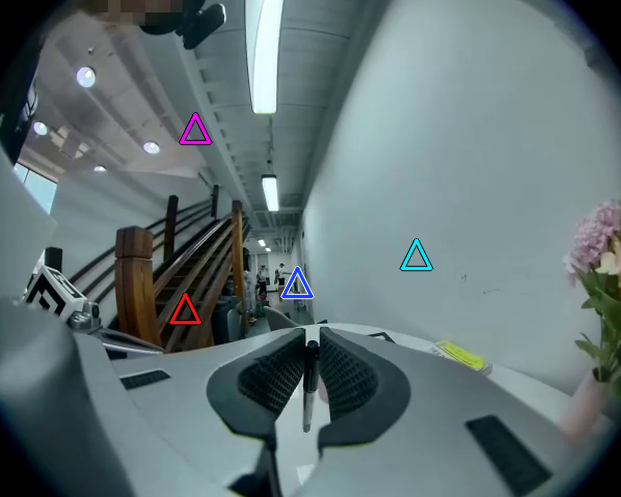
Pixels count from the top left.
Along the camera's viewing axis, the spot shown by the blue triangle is 4.244 meters out.
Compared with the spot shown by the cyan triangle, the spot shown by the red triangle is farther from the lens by 0.585 meters.
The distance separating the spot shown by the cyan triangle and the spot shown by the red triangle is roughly 1.648 meters.
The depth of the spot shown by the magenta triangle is 1.104 meters.
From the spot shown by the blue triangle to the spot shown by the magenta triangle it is 3.863 meters.
